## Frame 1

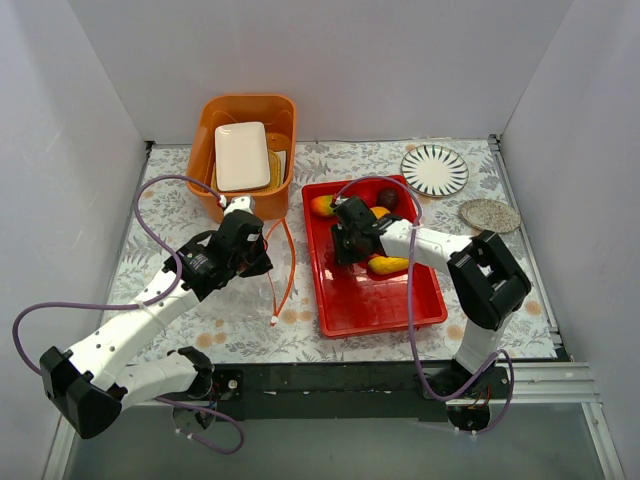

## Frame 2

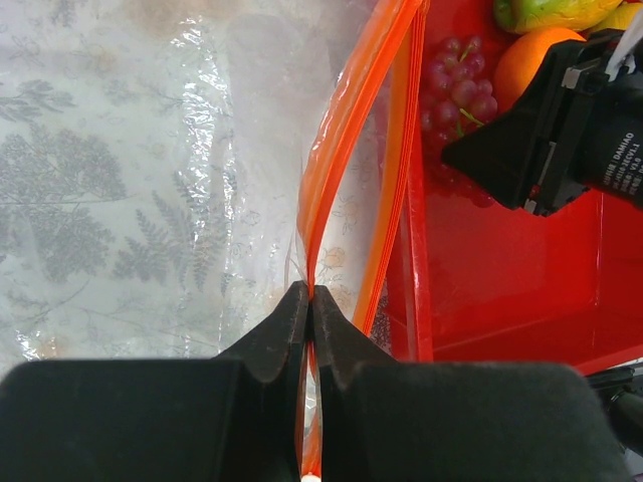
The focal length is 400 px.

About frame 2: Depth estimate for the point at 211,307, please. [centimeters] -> 30.9 centimeters.
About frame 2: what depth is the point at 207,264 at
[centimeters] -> 30.2 centimeters.
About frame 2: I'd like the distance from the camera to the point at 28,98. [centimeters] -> 25.1 centimeters.
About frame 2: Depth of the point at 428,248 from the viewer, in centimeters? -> 35.4 centimeters.
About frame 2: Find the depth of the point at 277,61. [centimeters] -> 29.4 centimeters.
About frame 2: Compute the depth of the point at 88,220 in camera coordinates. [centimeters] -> 27.3 centimeters.
